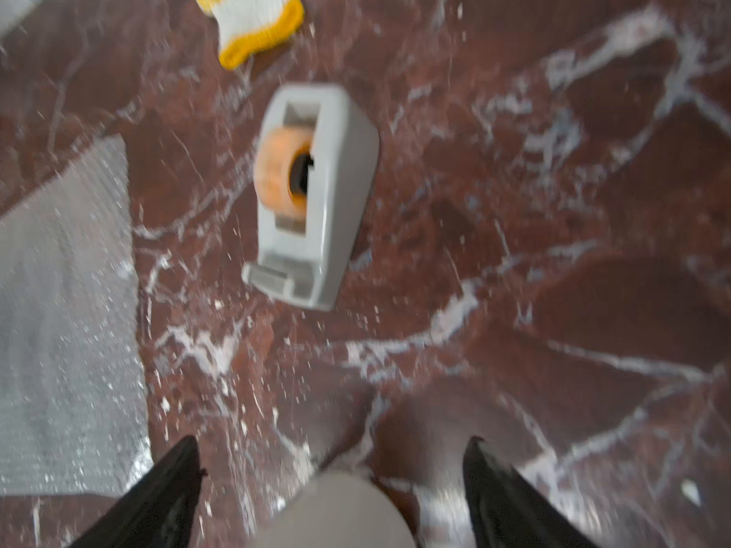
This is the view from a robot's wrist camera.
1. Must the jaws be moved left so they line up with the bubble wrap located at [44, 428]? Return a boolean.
true
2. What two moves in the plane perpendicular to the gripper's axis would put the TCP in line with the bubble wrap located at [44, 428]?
It's 0.302 meters left and 0.201 meters down.
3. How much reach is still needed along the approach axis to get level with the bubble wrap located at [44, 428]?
0.163 meters more.
